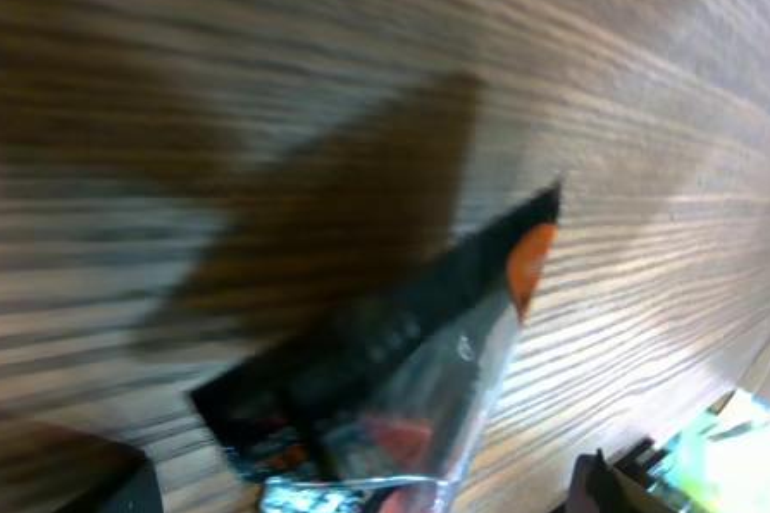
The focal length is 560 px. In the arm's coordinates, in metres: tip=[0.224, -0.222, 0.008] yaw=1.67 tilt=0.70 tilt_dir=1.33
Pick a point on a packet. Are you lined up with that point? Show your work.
Packet: pixel (348, 415)
Spot straight below the gripper: (283, 397)
Gap right in the image ≈ -0.001 m
Gap up in the image ≈ 0.018 m (as if seen from straight overhead; perspective puts the point's pixel below the landing spot)
Image right, in the arm's axes = (cos(yaw), sin(yaw)) = (cos(1.67), sin(1.67)) = (-0.099, 0.995)
Image up, in the arm's axes = (-sin(yaw), cos(yaw)) = (-0.995, -0.099)
Move = gap right × image right + gap up × image up = -0.001 × (-0.099, 0.995) + 0.018 × (-0.995, -0.099) = (-0.018, -0.003) m
Target = tip + move = (0.224, -0.222) + (-0.018, -0.003) = (0.206, -0.225) m
Length of the move = √((-0.018)² + (-0.003)²) = 0.018 m
Lined up (within 0.02 m)? 0.018 < 0.02, so yes
